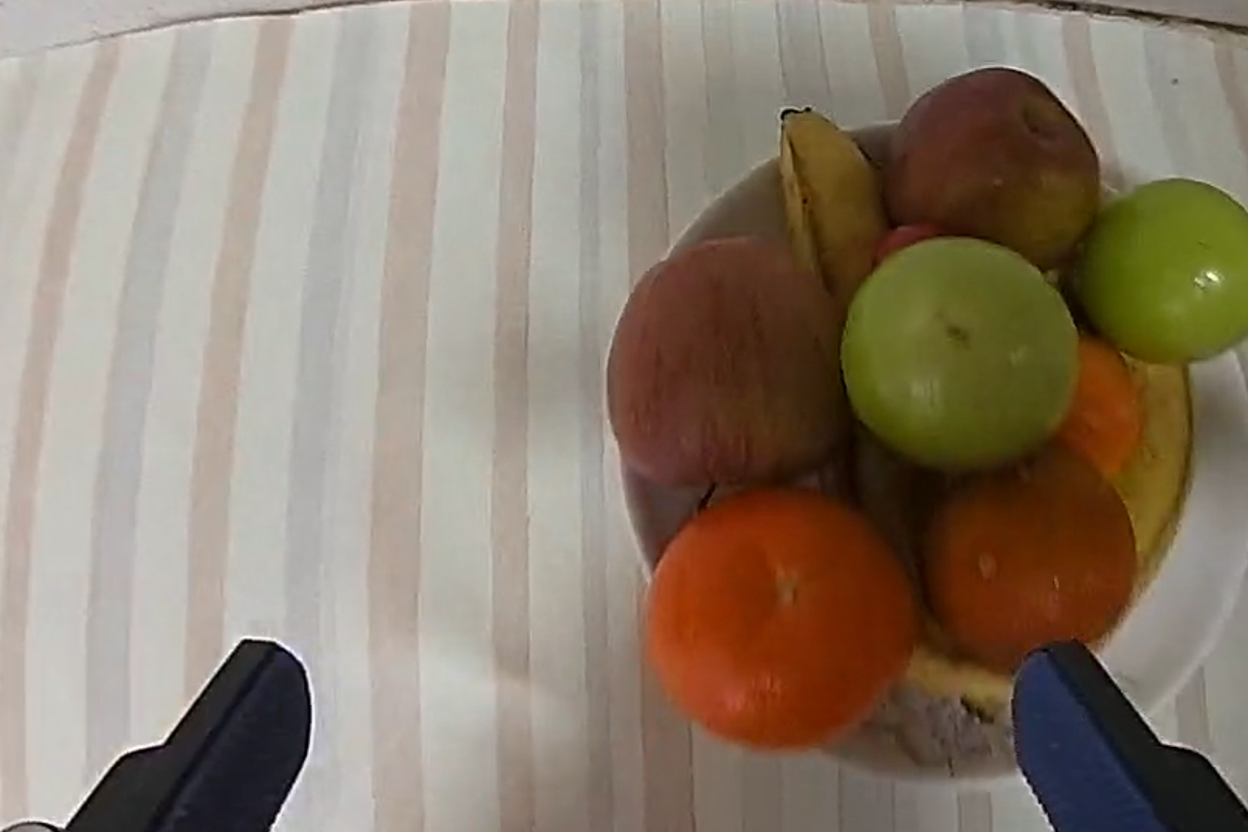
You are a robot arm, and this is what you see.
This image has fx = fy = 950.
> Scanning this photo from bottom to top, which do you reach first, the orange at x=783, y=612 or the green apple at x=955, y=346?
The orange
> With y pointing up, when moving the mouse from the green apple to the orange at x=783, y=612, is the vertical offset positive or negative?
Negative
> If a hook dragged the green apple horizontally until it lined up with the picture's centre, would it move left or right?
Left
